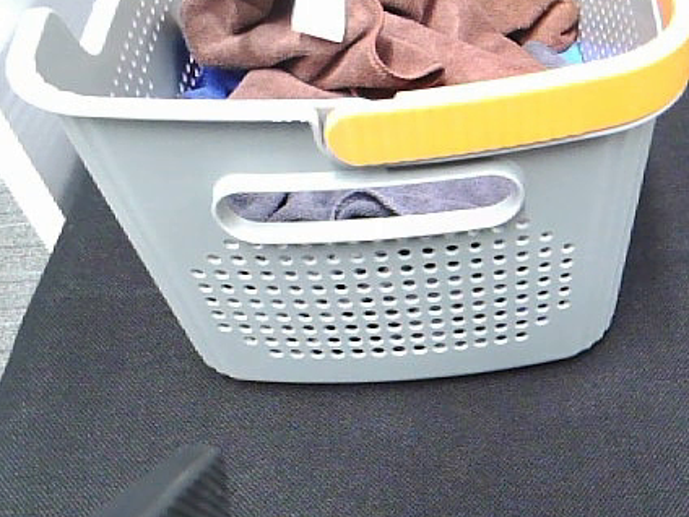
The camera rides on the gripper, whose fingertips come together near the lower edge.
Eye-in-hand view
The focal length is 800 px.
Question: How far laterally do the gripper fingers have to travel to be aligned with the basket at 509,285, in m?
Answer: right by 0.024 metres

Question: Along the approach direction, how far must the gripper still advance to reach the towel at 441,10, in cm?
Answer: 43.4 centimetres

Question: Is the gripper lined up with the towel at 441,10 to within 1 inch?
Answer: no

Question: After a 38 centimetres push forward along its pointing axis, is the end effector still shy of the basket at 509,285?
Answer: no

